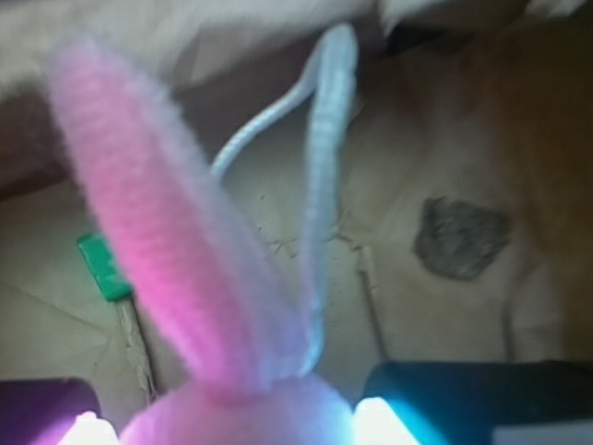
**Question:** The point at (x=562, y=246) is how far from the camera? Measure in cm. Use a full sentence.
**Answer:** The point at (x=562, y=246) appears at a camera distance of 19.8 centimeters.

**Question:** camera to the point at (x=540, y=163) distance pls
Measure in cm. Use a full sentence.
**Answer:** The z-distance from the camera to the point at (x=540, y=163) is 19.7 centimeters.

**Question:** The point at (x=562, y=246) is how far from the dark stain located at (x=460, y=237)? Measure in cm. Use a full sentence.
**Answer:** The 3D distance between the dark stain located at (x=460, y=237) and the point at (x=562, y=246) comes to 3.7 centimeters.

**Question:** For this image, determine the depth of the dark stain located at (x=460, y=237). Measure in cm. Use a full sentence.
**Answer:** In camera coordinates, the dark stain located at (x=460, y=237) has a depth of 20.6 centimeters.

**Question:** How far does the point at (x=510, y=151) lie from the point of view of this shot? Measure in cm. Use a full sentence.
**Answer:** Along the camera's viewing axis, the point at (x=510, y=151) is 20.7 centimeters out.

